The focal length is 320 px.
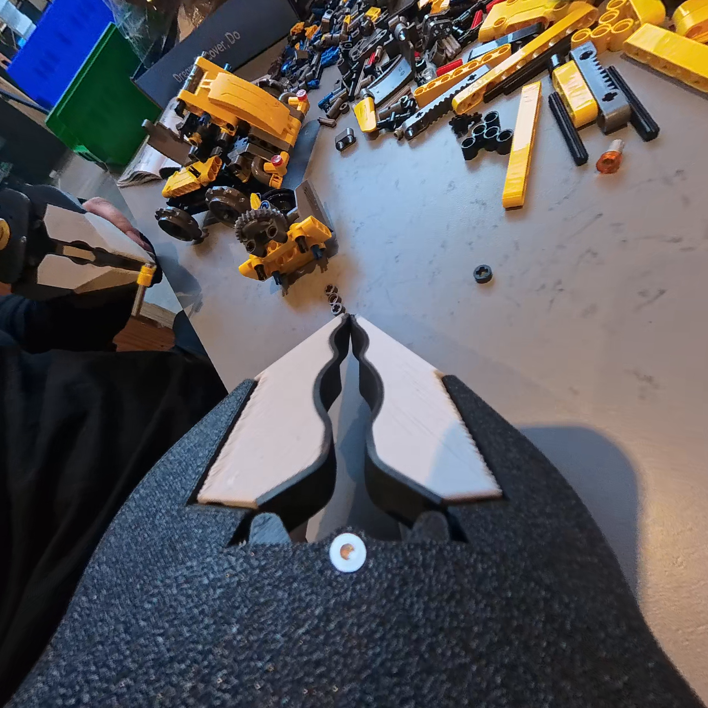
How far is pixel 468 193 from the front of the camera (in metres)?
0.16

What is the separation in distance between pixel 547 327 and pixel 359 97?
239 mm

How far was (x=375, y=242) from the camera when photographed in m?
0.18

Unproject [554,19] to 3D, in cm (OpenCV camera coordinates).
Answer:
(10.6, -17.7, 16.6)

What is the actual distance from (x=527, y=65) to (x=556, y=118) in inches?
1.76

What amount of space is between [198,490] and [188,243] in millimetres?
323

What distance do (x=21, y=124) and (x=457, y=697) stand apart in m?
6.93

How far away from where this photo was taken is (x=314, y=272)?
203 mm

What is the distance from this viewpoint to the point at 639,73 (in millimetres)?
137

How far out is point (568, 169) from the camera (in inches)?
5.49

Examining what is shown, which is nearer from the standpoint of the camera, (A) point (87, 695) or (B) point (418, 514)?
(A) point (87, 695)

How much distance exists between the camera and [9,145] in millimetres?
4222

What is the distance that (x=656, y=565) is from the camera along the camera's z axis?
88mm

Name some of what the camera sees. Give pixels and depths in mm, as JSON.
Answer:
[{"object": "larger yellow vehicle build", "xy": [235, 123], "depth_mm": 219}, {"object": "gear", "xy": [250, 224], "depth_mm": 167}, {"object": "black bush", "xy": [483, 274], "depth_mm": 143}]

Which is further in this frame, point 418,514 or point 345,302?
point 345,302

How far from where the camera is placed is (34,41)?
0.66 metres

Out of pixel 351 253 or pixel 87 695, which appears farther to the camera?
pixel 351 253

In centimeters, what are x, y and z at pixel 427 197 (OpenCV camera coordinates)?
(4.0, -8.8, 17.6)
